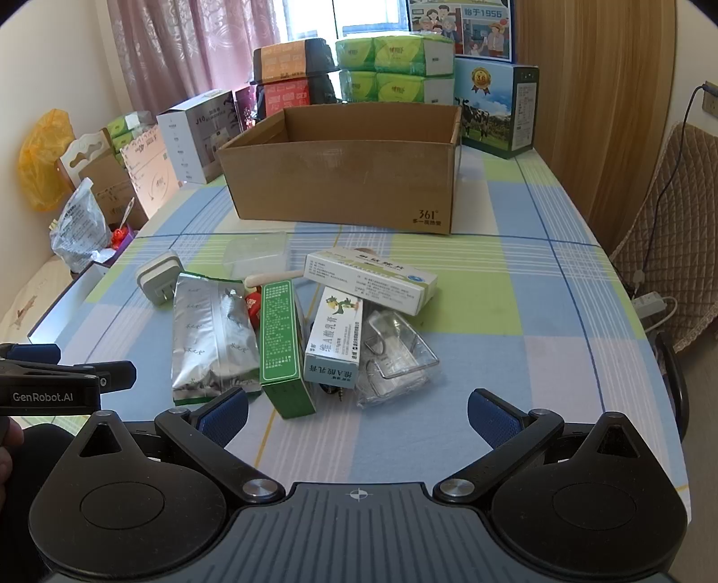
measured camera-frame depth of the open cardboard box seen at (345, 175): 40 centimetres
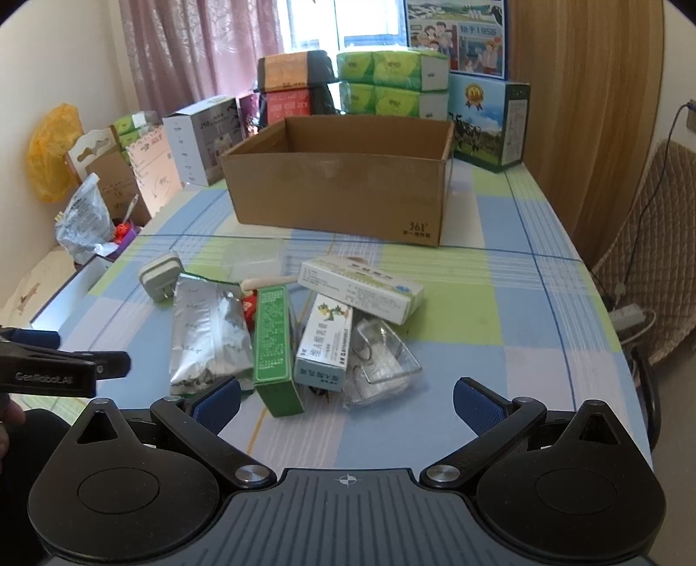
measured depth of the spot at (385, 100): 58 centimetres
